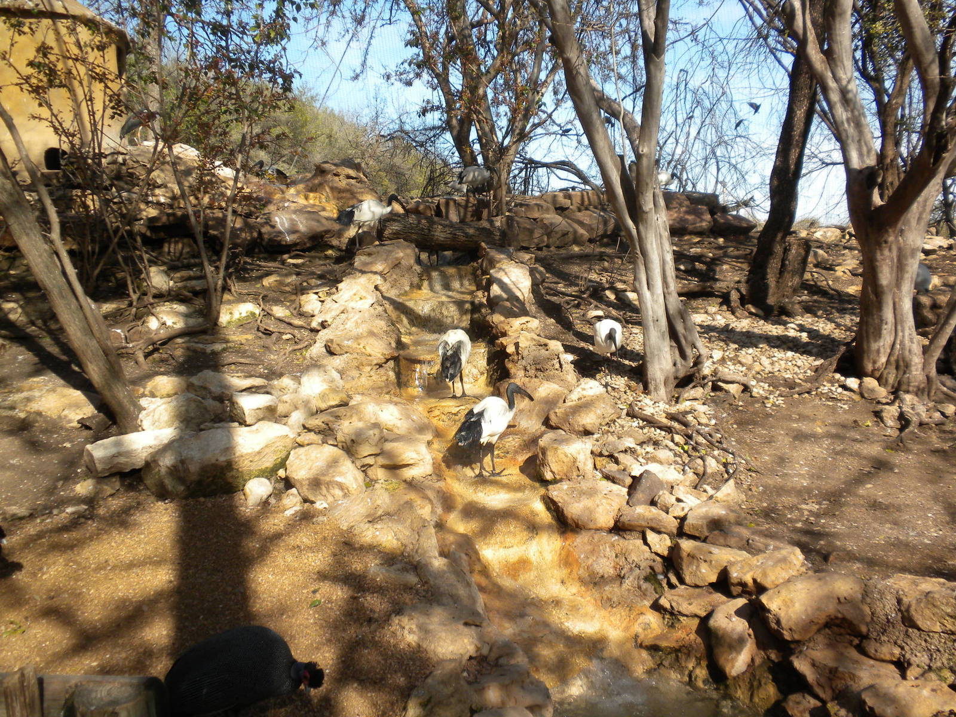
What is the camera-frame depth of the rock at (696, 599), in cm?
440.0
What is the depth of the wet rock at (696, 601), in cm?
440.0
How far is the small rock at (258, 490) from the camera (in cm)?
517.0
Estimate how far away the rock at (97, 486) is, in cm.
585.0
